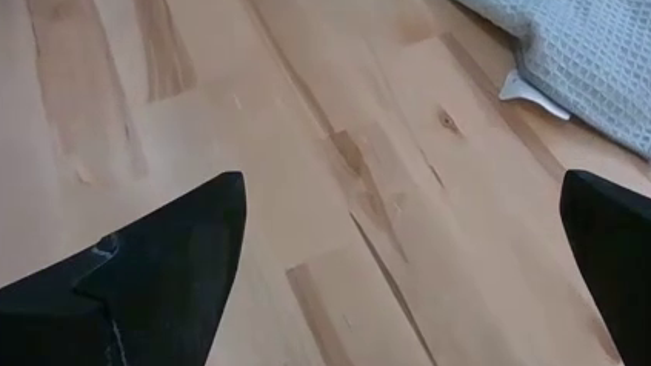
Query: For the pale grey cloth at 597,8, what's the left/right correction for the gripper? (Unit: metres) Number only. Use signs: + is right.
Result: 0.154
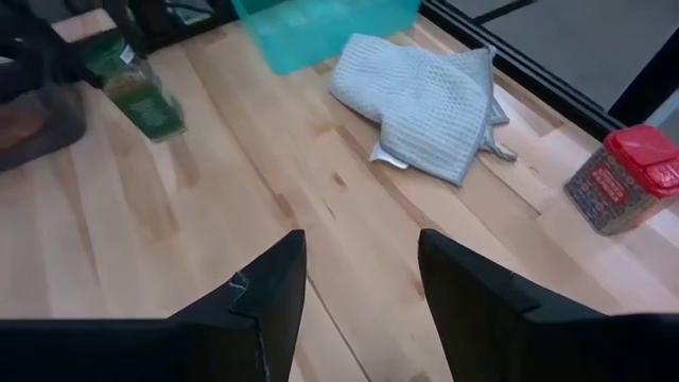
Query: For the red boxy container at 621,189, what's the left/right correction for the gripper? (Unit: metres) Number only. Positive means right.
Result: 0.237
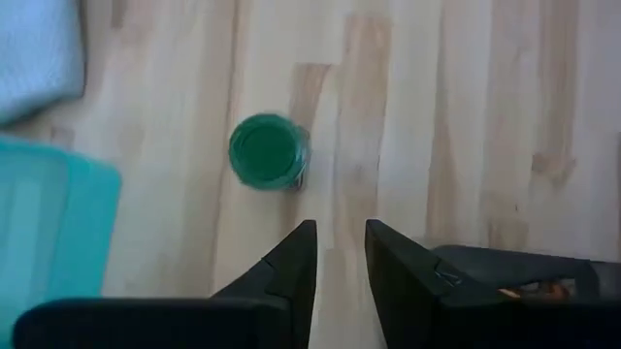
Query: For the pale grey cloth at 42,53, what's the left/right correction for the gripper? (Unit: metres) Number only. Positive means right.
Result: -0.248
